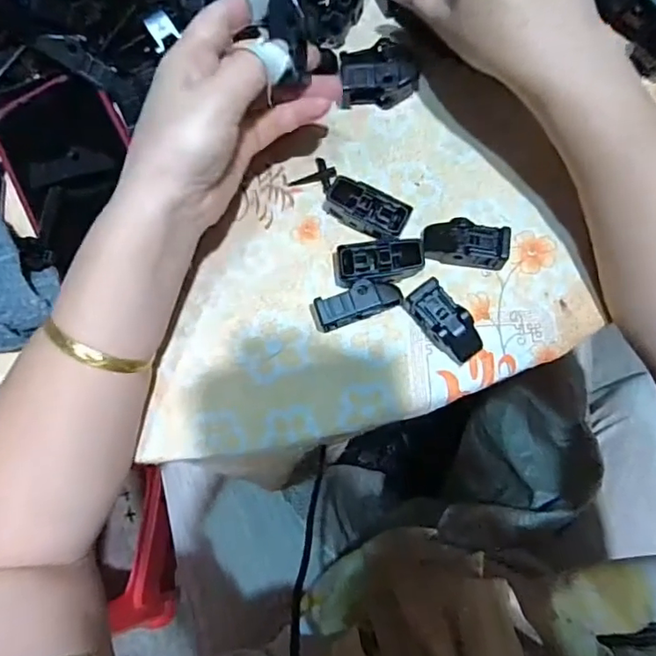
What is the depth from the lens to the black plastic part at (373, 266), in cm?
32.7
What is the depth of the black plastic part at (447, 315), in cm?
31.7
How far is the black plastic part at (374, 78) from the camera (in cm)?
34.8
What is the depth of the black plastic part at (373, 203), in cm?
33.4
